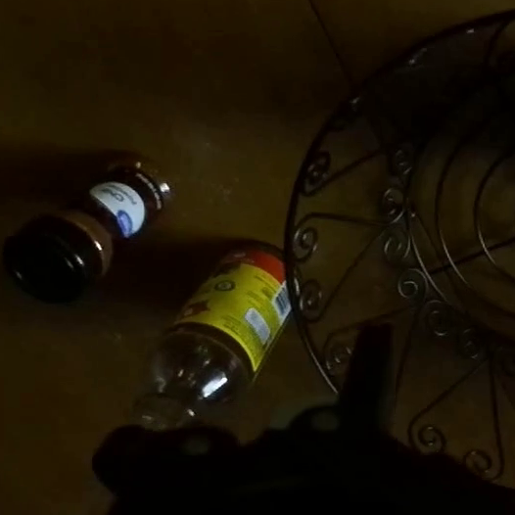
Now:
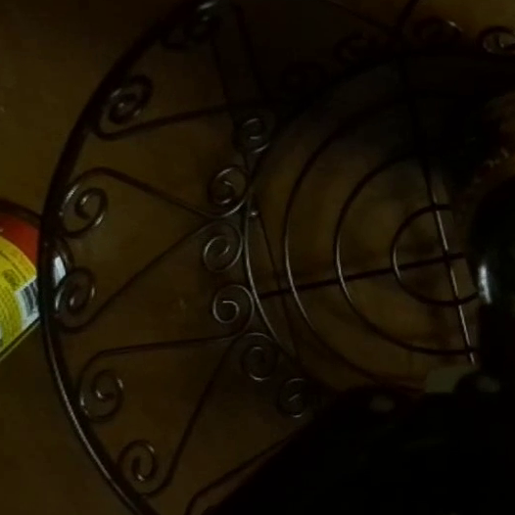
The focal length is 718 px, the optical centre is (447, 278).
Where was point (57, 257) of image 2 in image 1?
[295, 277]
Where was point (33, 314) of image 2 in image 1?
[284, 313]
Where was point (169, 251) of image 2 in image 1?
[361, 252]
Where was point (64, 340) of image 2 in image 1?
[310, 328]
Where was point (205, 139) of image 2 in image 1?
[369, 169]
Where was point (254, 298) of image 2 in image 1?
[425, 275]
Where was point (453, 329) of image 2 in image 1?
out of view
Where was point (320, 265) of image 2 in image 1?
[468, 243]
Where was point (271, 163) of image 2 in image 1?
[418, 177]
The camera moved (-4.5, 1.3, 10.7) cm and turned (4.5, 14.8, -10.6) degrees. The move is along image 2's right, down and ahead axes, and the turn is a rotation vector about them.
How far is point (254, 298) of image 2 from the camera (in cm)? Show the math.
Match in image 1: (425, 275)
Lens distortion: small
Corrected for the turn = (425, 275) rotated by (-4.5, -14.8, 10.6) degrees = (230, 311)
Disparity in x = 230 - 254 = -24 px
Pixels from centre = 230 - 447 = -217 px
Depth = (focal length * move right - pixels from centre * move ahead) / disparity = (718 * (-4.5) - (-217) * 10.7) / (-24) = (-3231 - (-2321.9)) / (-24) = -909.1 / (-24) = 37.9 cm
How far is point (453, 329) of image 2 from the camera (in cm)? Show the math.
Match in image 1: out of view, so can't triangulate
Depth ~ 39.1 cm
